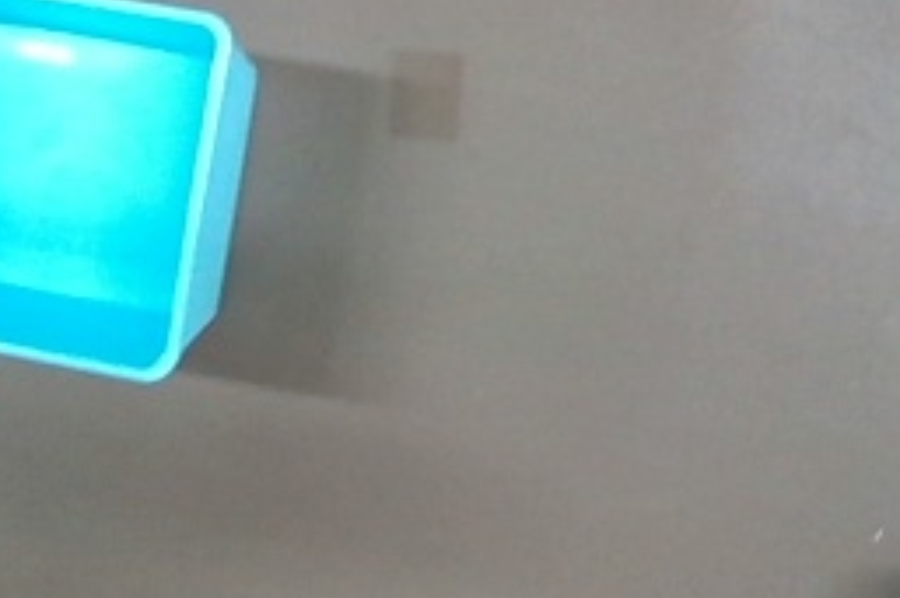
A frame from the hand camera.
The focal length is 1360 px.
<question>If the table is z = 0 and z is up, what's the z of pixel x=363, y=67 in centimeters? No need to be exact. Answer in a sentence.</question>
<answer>Relative to the table, the height of pixel x=363, y=67 is 0 centimeters.</answer>
